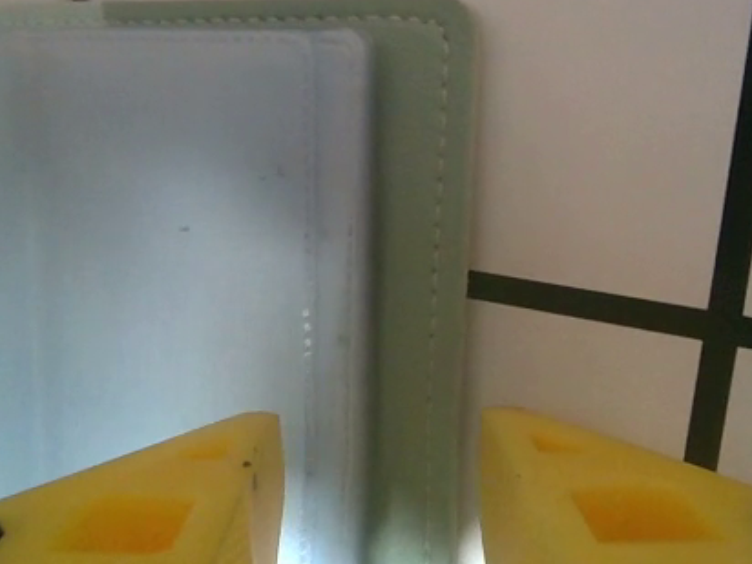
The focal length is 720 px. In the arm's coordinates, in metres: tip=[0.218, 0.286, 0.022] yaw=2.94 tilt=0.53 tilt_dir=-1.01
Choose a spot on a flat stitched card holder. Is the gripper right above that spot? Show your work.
Flat stitched card holder: pixel (417, 283)
Spot straight below the gripper: (404, 419)
Error right in the picture ≈ 0.002 m
Error up in the picture ≈ 0.020 m
Picture right, in the arm's axes = (cos(yaw), sin(yaw)) = (cos(2.94), sin(2.94)) = (-0.980, 0.200)
Picture up, in the arm's axes = (-sin(yaw), cos(yaw)) = (-0.200, -0.980)
Move = error right × picture right + error up × picture up = 0.002 × (-0.980, 0.200) + 0.020 × (-0.200, -0.980) = (-0.006, -0.019) m
Target = tip + move = (0.218, 0.286) + (-0.006, -0.019) = (0.212, 0.267) m
Length of the move = √((-0.006)² + (-0.019)²) = 0.01992 m
Lined up (within 0.02 m)? 0.01992 < 0.02, so yes
